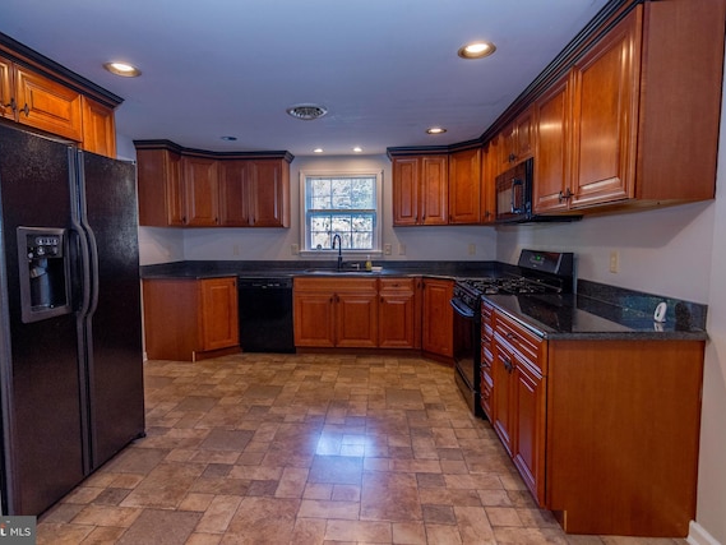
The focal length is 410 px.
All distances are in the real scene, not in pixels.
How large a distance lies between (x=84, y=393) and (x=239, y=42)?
1.90 metres

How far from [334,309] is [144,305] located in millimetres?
1882

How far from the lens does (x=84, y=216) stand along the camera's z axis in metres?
1.99

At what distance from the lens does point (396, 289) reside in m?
4.18

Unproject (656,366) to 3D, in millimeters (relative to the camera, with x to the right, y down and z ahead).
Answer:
(1175, 378, 1668)

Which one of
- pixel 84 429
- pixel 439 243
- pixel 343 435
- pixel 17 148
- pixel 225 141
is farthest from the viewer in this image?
pixel 439 243

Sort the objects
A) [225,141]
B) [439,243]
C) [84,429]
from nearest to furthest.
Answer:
[84,429], [225,141], [439,243]

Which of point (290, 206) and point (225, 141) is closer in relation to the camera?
point (225, 141)

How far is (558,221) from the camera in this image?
294 centimetres

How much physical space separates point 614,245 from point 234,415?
2638 mm

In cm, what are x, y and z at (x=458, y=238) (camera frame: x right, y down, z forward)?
(108, -39, 466)

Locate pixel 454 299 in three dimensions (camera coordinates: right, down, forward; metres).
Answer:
(0.74, 0.22, 3.36)

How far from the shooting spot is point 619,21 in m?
1.67

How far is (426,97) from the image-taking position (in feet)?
9.11

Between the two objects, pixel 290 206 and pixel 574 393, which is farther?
pixel 290 206

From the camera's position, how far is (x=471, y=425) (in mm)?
2736

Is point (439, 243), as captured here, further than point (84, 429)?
Yes

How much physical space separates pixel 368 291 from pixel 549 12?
2.85m

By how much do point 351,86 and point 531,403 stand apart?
6.81ft

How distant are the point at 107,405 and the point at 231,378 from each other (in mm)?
1450

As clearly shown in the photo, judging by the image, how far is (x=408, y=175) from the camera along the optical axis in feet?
14.0

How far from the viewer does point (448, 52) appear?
213 cm

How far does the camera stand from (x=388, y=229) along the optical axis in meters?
4.76
